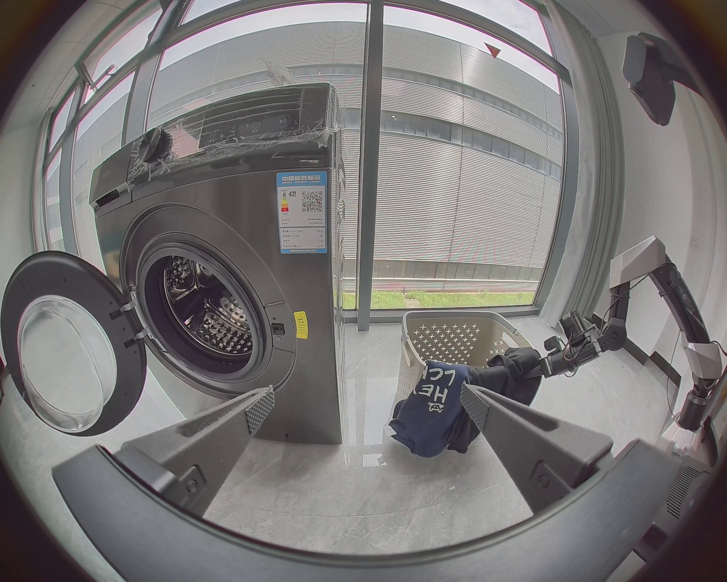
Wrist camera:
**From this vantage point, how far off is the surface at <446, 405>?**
39 centimeters, roughly.

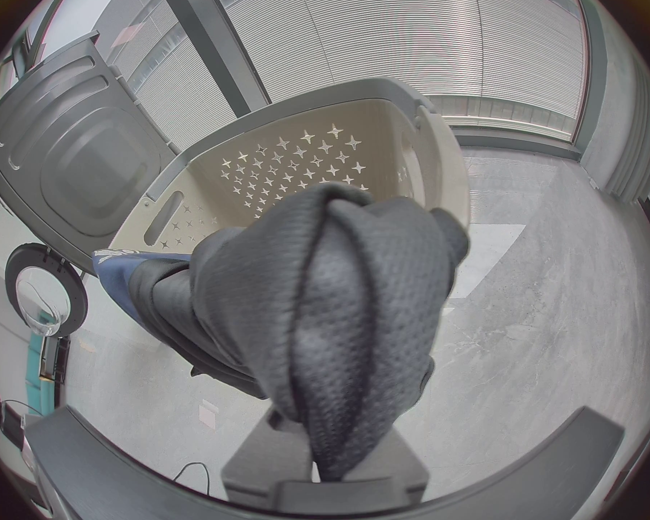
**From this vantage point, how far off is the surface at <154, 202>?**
23 centimeters, roughly.

